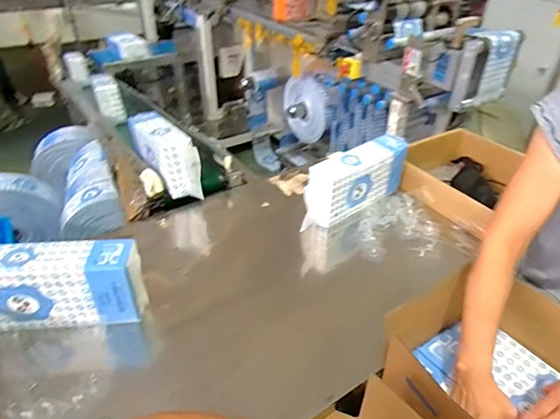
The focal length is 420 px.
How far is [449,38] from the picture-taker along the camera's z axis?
4.681ft

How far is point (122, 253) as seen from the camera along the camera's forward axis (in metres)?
0.825

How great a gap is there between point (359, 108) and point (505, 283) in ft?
4.679

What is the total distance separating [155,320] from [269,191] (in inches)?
22.90

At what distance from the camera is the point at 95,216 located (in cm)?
179.3

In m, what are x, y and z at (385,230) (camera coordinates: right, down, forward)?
(0.291, 0.058, 1.139)

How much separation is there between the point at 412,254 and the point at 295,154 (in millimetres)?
1726

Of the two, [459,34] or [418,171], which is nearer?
[418,171]

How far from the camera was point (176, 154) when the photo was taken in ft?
3.751

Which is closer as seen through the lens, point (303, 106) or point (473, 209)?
point (473, 209)

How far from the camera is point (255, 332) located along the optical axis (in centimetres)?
104.3

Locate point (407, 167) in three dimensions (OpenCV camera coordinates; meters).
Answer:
(0.401, -0.130, 1.294)

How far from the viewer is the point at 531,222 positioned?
2.153 feet

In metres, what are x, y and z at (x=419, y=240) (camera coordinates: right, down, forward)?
(0.374, 0.083, 1.100)

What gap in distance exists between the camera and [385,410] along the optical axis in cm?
68.5

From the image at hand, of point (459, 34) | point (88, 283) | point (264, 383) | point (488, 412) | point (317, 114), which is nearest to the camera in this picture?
point (488, 412)

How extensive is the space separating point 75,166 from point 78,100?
450 millimetres

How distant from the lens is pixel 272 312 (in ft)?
3.478

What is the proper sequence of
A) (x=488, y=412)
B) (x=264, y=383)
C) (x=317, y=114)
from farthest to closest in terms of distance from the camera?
1. (x=317, y=114)
2. (x=264, y=383)
3. (x=488, y=412)

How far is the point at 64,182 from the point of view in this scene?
205.6cm

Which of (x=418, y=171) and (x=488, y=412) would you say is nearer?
(x=488, y=412)

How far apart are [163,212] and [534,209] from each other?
0.929m

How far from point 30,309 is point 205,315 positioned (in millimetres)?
362
